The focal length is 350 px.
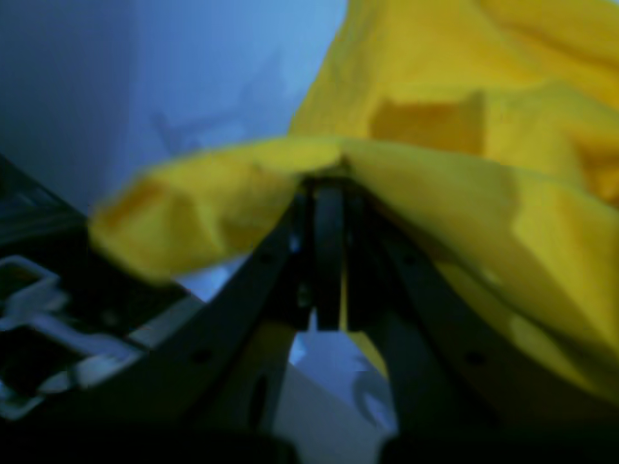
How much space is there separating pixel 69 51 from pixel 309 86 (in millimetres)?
281

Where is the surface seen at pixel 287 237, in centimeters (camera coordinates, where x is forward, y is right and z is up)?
(8.9, -0.5, -0.1)

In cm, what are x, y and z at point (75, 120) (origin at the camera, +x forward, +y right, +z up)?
(38.3, -24.0, 11.5)

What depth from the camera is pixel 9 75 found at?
1.473 feet

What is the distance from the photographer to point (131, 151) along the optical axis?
0.338 meters

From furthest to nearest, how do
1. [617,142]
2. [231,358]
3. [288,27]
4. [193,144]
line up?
[193,144] → [288,27] → [617,142] → [231,358]

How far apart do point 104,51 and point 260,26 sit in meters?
0.181

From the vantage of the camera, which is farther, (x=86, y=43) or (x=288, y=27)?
(x=86, y=43)

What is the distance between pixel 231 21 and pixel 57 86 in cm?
26.4

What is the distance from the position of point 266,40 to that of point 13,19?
36.3cm

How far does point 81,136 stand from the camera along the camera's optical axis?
387mm

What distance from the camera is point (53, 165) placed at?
450mm

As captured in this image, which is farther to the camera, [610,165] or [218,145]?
[218,145]

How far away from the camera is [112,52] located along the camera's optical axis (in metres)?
0.310

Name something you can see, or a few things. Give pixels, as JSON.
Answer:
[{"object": "T-shirt", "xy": [503, 225]}]

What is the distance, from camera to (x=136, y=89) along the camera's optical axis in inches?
12.04

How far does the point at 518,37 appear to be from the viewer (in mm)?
138

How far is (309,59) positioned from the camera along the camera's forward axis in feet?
0.659
